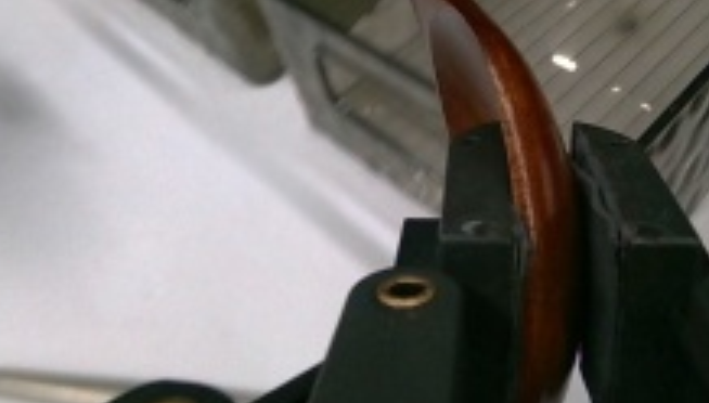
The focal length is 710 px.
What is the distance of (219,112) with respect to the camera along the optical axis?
31.9 centimetres

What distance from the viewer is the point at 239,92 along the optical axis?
324mm

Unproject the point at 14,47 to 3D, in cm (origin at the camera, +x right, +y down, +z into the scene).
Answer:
(-17.2, -8.0, 38.7)

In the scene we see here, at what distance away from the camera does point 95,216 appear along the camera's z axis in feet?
0.98

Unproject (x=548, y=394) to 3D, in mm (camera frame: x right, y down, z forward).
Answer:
(21, 21, 78)

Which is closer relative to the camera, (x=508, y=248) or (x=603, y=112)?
(x=508, y=248)

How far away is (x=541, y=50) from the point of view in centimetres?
29.7

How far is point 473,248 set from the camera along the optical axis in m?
0.07

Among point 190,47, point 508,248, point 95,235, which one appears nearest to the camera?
point 508,248

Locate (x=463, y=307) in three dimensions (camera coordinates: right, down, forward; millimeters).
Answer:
(10, 10, 66)

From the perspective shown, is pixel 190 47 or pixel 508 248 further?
pixel 190 47

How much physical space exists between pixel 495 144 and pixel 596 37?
0.23m

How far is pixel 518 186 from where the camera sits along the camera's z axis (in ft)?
0.27

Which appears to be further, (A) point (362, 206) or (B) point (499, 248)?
(A) point (362, 206)

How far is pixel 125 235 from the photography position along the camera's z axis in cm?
28.9

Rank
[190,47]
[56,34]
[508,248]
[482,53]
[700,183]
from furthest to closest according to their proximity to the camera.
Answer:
[56,34] > [190,47] > [700,183] > [482,53] > [508,248]

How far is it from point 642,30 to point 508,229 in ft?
0.84

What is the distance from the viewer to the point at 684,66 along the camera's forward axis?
0.27 meters

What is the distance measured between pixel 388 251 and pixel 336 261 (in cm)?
1.9

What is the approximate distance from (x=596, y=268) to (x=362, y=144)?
0.19 meters

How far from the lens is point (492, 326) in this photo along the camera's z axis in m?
0.07

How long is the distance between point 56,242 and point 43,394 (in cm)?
6.4
